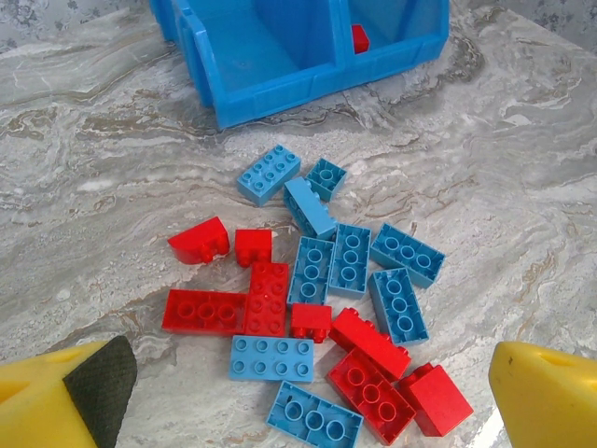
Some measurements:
If the image were flipped top to bottom before planning, on which side, left or right, would the light blue brick at pixel (x=398, y=315) appear? -> Right.
Which vertical edge of the frame is not the closest one to the light blue brick at pixel (x=398, y=315), right or left? -> Left.
